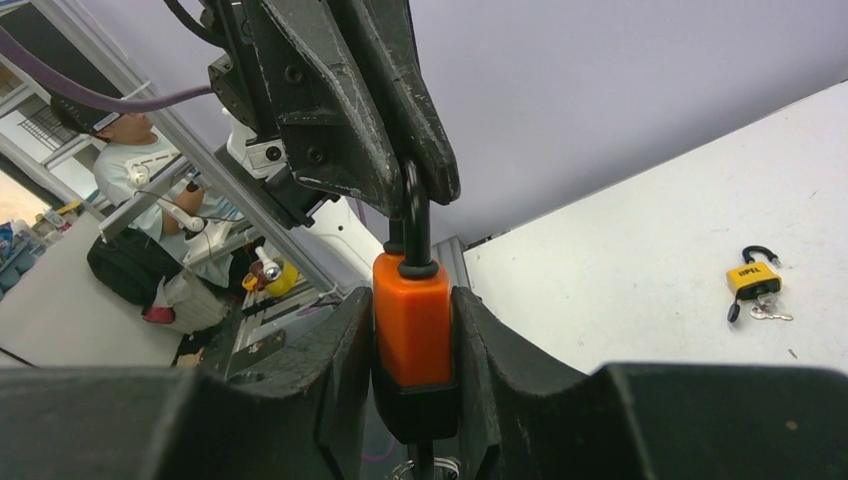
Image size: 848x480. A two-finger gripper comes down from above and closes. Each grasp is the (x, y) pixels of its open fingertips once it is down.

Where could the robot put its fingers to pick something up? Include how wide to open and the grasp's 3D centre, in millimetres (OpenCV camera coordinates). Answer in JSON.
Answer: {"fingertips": [[722, 282], [787, 289]], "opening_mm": 66, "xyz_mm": [421, 59, 544]}

